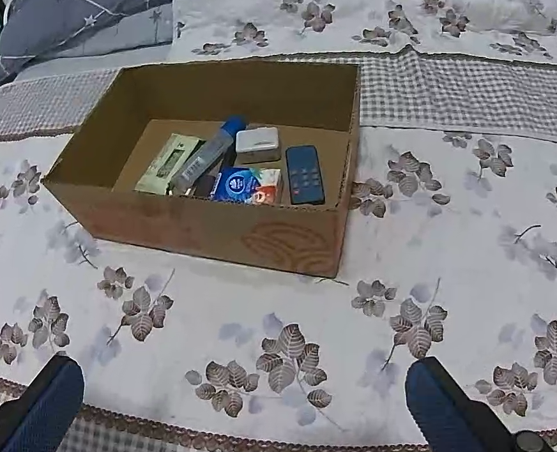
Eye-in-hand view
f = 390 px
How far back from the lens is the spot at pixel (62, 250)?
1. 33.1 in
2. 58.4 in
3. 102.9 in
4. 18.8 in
4.
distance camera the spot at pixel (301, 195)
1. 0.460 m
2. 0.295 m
1.
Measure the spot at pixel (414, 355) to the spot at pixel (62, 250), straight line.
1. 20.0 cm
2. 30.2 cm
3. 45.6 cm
3.
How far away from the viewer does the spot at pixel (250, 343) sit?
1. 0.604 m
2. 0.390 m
2.
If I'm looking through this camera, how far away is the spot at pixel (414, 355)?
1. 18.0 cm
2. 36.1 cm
2.
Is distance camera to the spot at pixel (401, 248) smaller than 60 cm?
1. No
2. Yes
2.
